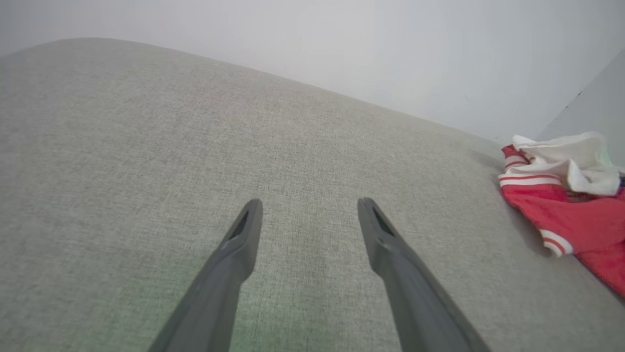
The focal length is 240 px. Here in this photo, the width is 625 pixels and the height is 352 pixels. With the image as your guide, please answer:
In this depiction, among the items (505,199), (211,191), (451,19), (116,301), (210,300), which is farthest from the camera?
(451,19)

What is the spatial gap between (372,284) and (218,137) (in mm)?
167

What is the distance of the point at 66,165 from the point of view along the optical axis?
0.155 meters

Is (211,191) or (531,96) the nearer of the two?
(211,191)

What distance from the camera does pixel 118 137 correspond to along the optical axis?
7.23 inches

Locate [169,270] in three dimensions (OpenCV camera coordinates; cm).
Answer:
(-7.6, 5.4, 12.8)

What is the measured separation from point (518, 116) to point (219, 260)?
74.1 centimetres

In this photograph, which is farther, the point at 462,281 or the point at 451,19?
the point at 451,19

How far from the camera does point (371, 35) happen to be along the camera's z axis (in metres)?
0.452

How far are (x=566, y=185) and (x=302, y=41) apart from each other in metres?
0.449

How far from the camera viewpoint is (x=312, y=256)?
0.498 ft

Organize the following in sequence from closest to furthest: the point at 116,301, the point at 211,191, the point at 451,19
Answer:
the point at 116,301 → the point at 211,191 → the point at 451,19

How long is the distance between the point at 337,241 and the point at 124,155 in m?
0.165

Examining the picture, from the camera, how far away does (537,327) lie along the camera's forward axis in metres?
0.158

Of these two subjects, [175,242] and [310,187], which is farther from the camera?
[310,187]

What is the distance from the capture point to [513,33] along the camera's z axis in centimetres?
44.4

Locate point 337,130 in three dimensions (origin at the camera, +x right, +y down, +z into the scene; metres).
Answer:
(0.030, -0.044, 0.269)

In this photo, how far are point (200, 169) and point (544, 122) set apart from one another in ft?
2.603

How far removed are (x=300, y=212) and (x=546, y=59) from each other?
0.635 m

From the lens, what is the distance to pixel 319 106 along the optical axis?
1.007 feet

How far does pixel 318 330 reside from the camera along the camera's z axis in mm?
126

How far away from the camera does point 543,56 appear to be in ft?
1.535

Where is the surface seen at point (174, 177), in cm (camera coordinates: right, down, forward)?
(-9.5, 0.5, 16.8)
